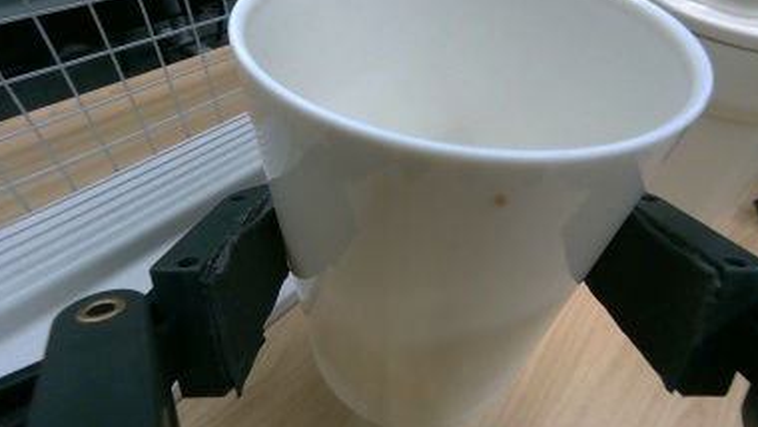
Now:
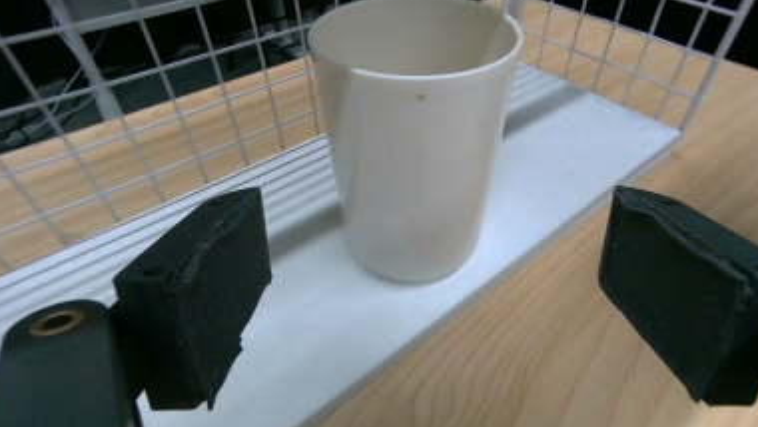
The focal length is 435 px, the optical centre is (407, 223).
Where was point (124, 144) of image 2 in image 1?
[24, 143]
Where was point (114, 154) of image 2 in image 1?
[14, 153]
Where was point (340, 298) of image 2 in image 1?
hidden
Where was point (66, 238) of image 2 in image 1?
out of view
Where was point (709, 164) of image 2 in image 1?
hidden
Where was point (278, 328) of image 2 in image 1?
hidden
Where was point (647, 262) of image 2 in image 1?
on the gripper
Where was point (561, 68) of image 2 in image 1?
hidden
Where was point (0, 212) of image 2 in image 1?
out of view
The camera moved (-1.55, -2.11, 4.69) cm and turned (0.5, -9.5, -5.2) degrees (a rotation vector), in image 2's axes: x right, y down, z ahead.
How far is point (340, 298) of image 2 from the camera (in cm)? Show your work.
Match in image 1: hidden, so can't triangulate
Depth ~ 20.0 cm
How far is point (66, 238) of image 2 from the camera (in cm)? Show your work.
Match in image 1: out of view, so can't triangulate
Depth ~ 22.4 cm
